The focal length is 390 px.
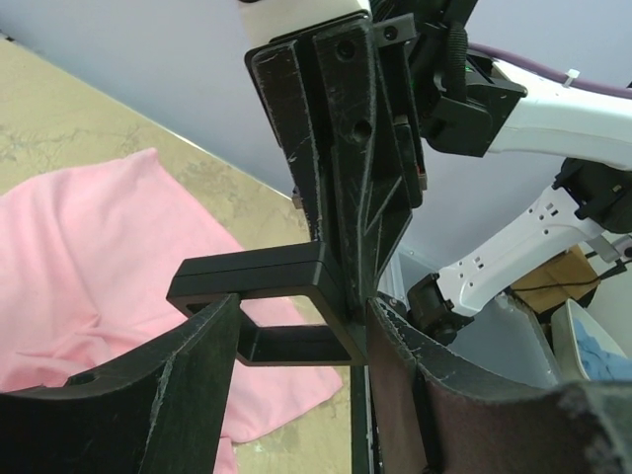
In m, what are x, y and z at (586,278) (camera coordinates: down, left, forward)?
(0.099, -0.674, 0.973)

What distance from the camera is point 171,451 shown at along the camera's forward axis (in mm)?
80

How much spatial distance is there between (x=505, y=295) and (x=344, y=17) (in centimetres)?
99.7

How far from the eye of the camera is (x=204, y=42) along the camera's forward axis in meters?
0.605

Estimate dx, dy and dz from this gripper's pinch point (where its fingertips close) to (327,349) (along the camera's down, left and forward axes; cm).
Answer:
(2.8, -1.1, 3.8)

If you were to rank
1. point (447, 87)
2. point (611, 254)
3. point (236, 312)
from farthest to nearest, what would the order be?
point (611, 254)
point (447, 87)
point (236, 312)

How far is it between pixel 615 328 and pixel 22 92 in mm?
2346

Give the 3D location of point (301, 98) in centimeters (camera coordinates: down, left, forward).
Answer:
(-6.2, 0.9, 16.8)

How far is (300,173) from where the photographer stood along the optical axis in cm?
17.3

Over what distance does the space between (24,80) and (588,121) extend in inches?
26.93

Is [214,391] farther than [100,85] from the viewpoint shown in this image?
No

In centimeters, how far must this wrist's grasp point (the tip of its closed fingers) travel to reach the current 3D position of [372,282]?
4.1

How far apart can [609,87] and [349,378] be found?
17.31 inches

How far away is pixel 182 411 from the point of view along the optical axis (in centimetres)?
8.6

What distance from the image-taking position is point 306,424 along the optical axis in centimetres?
45.5

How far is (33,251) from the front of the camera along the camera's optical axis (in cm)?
38.8

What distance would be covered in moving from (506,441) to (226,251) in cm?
52.9

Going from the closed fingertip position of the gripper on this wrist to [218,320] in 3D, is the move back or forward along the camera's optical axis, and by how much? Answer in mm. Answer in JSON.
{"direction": "back", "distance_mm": 31}

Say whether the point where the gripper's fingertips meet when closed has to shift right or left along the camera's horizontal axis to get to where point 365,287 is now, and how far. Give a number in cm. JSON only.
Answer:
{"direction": "right", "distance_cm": 2.7}

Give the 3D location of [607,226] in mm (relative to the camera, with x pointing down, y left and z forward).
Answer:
(-14, -302, 402)

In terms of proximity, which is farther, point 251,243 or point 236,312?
point 251,243

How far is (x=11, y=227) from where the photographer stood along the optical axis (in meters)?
0.391

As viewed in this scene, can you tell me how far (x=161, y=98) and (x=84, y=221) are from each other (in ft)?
1.033

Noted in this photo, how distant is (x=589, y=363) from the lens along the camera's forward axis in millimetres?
1215

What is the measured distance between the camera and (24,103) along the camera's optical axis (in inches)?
20.04

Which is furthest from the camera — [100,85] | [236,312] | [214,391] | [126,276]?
[100,85]

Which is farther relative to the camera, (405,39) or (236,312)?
(405,39)
